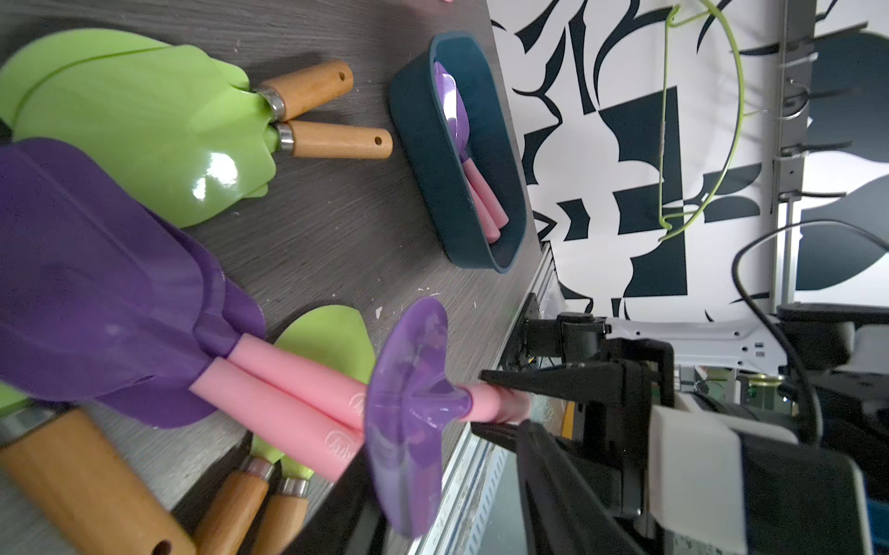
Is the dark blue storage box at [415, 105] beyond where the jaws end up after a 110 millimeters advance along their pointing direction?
Yes

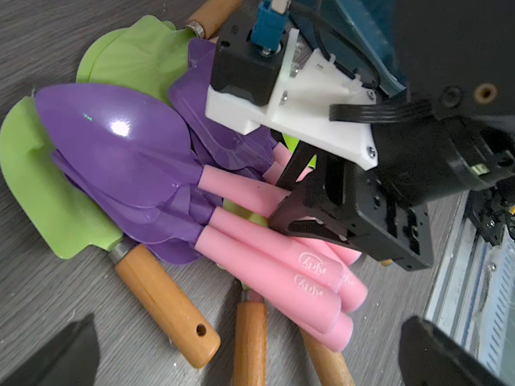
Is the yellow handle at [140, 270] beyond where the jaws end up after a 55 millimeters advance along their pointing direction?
Yes

